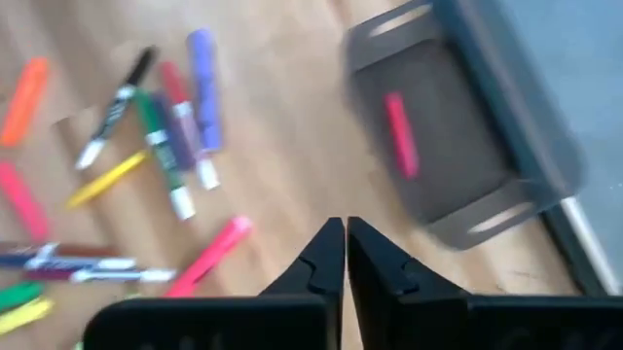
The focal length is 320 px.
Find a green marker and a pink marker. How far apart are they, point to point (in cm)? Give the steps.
Green marker: at (157, 139), depth ≈ 30.3 cm
Pink marker: at (29, 209), depth ≈ 29.9 cm
Difference in the image plane ≈ 13.9 cm
Depth difference = 30.3 - 29.9 = 0.4 cm
Total distance = sqrt(difference in the image plane^2 + depth difference^2) = sqrt(13.9^2 + 0.4^2) = 13.9 cm
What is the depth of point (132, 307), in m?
0.03
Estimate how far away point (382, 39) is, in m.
0.32
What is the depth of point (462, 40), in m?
0.31
